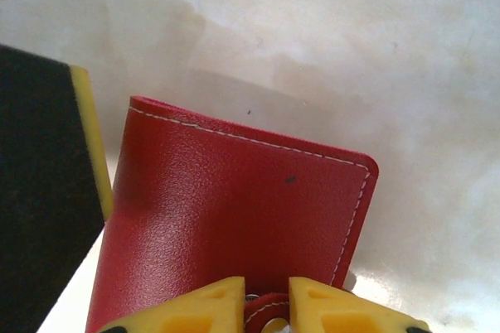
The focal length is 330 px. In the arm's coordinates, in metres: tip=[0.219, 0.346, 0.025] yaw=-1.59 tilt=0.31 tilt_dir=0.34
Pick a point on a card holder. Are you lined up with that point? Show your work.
Card holder: pixel (231, 208)
Going straight down, the gripper lands at: (267, 292)
Gap right in the picture ≈ -0.010 m
Gap up in the picture ≈ 0.024 m
Picture right, in the arm's axes = (cos(yaw), sin(yaw)) = (cos(-1.59), sin(-1.59)) = (-0.019, -1.000)
Picture up, in the arm's axes = (-sin(yaw), cos(yaw)) = (1.000, -0.019)
Move = gap right × picture right + gap up × picture up = -0.010 × (-0.019, -1.000) + 0.024 × (1.000, -0.019) = (0.024, 0.010) m
Target = tip + move = (0.219, 0.346) + (0.024, 0.010) = (0.243, 0.356) m
Length of the move = √(0.024² + 0.010²) = 0.026 m
Lined up (within 0.02 m)? 0.026 ≥ 0.02, so no
